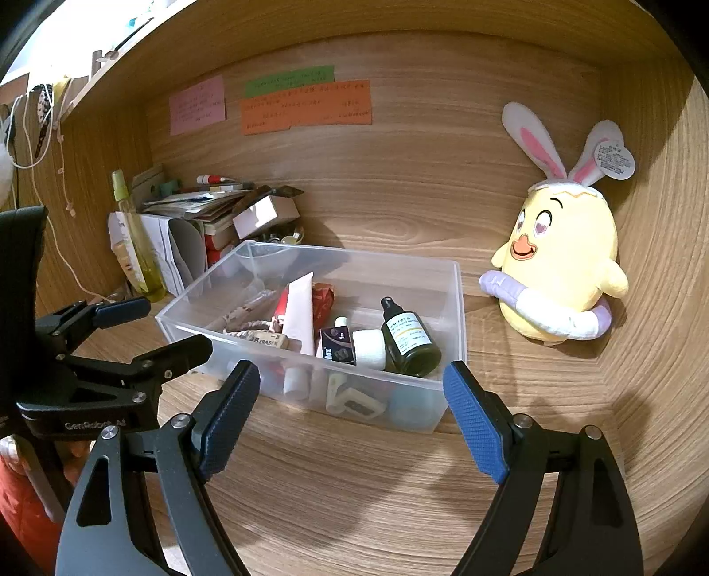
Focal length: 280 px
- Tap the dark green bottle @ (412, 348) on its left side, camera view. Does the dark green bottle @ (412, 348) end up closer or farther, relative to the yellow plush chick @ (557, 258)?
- Closer.
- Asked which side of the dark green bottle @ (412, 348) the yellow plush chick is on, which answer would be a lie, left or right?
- Left.
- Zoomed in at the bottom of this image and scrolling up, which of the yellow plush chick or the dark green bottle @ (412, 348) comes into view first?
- The dark green bottle.
